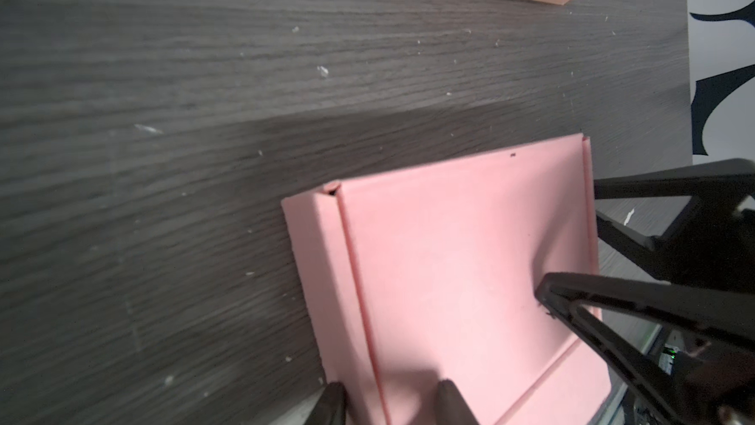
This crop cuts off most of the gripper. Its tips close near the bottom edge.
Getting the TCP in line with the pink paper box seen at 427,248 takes 1.3 cm to the right and 4.4 cm up.
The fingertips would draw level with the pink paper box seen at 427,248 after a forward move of 1.7 cm.
